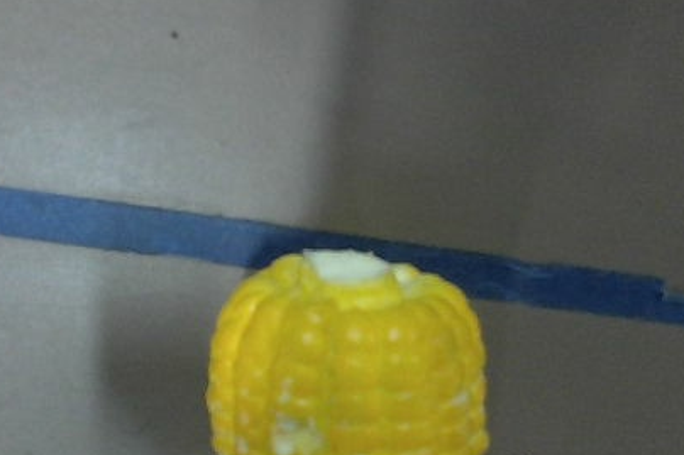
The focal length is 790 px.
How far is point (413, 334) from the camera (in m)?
0.124
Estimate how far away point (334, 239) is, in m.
0.165
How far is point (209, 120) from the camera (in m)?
0.159
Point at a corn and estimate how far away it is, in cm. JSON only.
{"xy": [349, 423], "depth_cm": 12.1}
